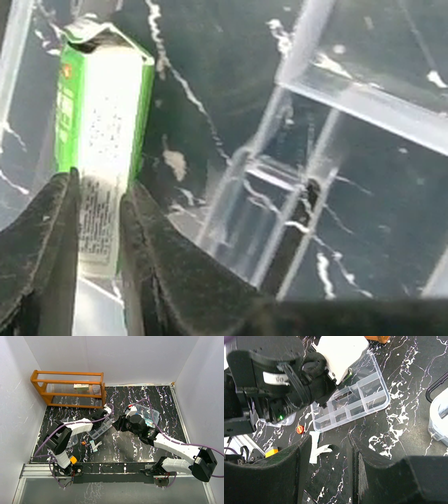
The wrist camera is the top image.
measured distance point (32, 297) to the green packet at (104, 116) - 68 mm.
measured distance point (330, 14) to point (34, 16) - 86 mm.
measured distance point (431, 157) to point (216, 193) - 55 mm.
measured distance point (434, 235) to point (94, 215) - 81 mm.
camera depth of point (32, 297) - 77 mm.
